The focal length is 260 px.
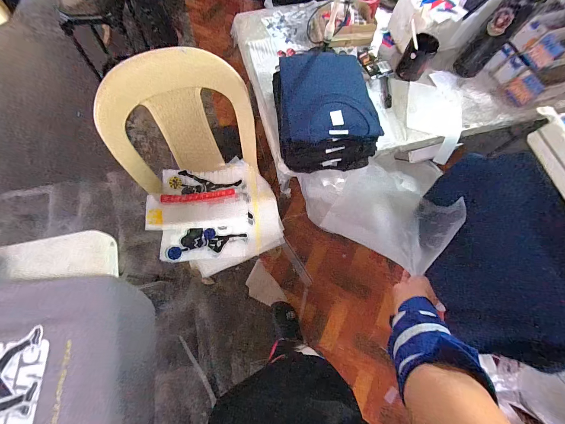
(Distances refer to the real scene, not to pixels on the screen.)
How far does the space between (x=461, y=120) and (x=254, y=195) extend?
71.8 cm

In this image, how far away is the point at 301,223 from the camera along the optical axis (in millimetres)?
1435

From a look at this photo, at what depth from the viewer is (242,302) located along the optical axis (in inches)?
52.93

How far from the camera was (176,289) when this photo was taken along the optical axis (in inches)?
51.62

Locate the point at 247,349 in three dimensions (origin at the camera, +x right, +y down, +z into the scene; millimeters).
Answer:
(-171, 672, 1274)

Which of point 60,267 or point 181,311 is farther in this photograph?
point 181,311

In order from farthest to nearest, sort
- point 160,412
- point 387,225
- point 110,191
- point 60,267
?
point 110,191
point 160,412
point 387,225
point 60,267

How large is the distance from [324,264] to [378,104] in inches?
33.82

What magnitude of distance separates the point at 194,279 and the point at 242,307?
0.286 m

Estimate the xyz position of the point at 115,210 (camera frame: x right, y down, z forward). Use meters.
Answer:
(-0.927, -0.007, 1.452)

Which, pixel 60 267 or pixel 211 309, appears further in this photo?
pixel 211 309

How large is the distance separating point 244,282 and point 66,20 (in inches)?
63.09

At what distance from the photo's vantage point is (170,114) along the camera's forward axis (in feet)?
2.760

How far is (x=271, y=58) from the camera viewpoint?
82.2cm

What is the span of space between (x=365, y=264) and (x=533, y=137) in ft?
3.163

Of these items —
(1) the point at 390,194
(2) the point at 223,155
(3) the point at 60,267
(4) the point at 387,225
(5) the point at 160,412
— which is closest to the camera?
(3) the point at 60,267

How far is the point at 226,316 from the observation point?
132.5 cm

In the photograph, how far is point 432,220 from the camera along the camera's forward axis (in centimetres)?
80.5

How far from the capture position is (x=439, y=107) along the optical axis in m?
0.805

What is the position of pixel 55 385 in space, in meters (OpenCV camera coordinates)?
(-0.438, 0.334, 0.503)

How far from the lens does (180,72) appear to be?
2.555 feet

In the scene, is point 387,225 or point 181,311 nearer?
point 387,225

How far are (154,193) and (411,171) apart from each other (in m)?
1.022
